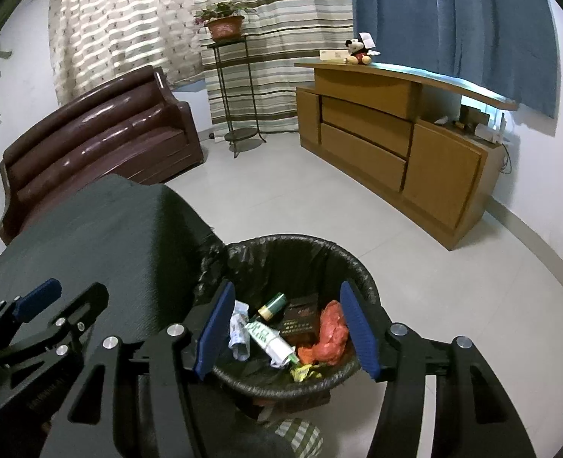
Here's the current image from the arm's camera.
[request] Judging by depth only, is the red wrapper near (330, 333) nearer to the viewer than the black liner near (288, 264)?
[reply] Yep
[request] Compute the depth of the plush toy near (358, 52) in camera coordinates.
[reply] 966 millimeters
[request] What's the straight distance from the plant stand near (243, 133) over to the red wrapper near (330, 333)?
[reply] 1801 millimeters
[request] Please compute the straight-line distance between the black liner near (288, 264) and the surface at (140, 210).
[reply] 236 millimeters
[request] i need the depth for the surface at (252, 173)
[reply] 1529 millimeters
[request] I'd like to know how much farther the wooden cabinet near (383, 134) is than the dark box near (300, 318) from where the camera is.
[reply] 614 millimeters
